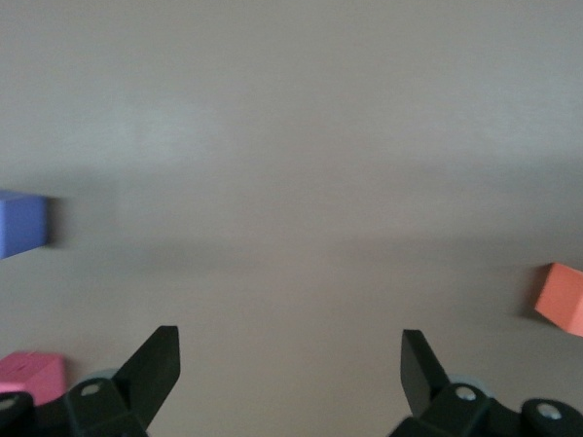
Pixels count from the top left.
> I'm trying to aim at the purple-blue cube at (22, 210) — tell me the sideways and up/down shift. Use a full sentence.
To line the gripper up with the purple-blue cube at (22, 210), it should move 12 in to the left and 2 in up.
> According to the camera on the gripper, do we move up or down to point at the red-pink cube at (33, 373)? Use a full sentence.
As shown by the wrist cam, the gripper reaches the red-pink cube at (33, 373) in aim by moving down.
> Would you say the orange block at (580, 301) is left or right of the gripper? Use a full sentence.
The lateral correction needed for the orange block at (580, 301) is to the right.
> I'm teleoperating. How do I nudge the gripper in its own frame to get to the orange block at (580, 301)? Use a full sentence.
The TCP reaches the orange block at (580, 301) after a tool-frame translation of 11 in to the right, 2 in down and 8 in forward.
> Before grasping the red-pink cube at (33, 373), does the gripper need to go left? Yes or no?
Yes
